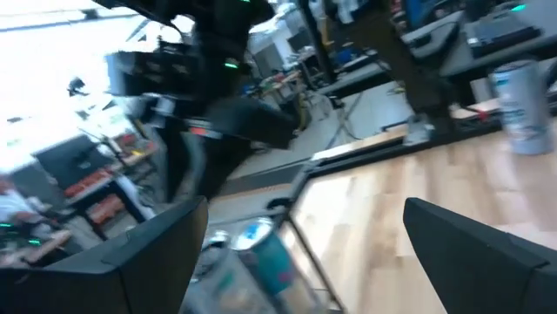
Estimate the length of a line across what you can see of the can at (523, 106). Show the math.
Real span: about 15.6 cm
Endpoints: (514, 62), (534, 153)
Span in the image = sqrt((534 - 514)^2 + (153 - 62)^2) = 93 px
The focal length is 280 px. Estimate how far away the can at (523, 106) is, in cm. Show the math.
Distance = focal length * real span / span in the image = 280 * 15.6 / 93 = 47.0 cm
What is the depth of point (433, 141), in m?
0.643
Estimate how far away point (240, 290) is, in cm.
27.0
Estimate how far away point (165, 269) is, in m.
0.075
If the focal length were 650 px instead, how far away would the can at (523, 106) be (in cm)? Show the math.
Distance = focal length * real span / span in the image = 650 * 15.6 / 93 = 109.0 cm
